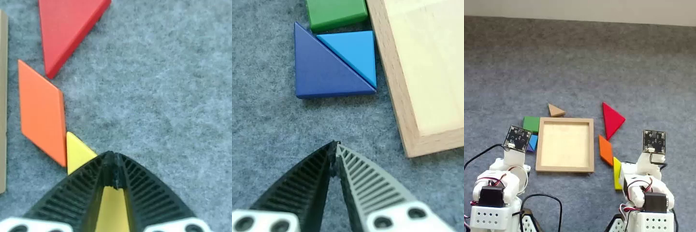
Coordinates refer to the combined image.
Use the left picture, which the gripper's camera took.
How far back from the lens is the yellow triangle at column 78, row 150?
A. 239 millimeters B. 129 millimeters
B.
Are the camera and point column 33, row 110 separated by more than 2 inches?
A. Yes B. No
A.
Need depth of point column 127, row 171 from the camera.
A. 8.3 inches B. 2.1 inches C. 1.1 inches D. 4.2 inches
D.
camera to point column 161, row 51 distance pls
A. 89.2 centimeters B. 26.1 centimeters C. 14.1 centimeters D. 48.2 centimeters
C.
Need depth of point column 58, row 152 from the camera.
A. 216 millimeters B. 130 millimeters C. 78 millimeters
B.
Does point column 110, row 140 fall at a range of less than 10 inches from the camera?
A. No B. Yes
B.
